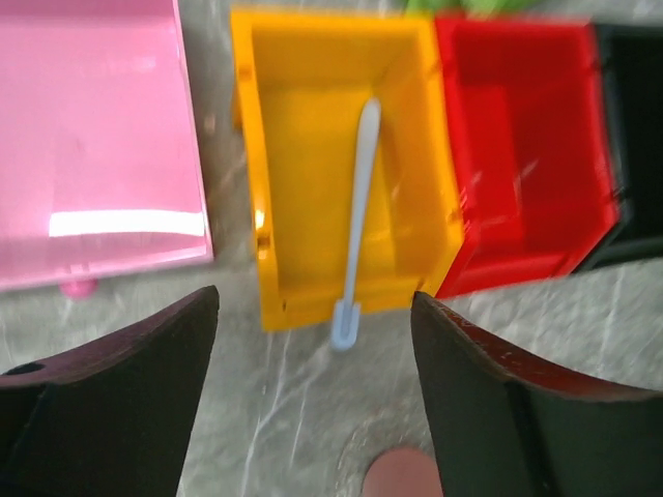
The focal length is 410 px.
gap between jaw tips and the yellow bin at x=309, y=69? Tell me briefly.
I estimate 7.2 inches.
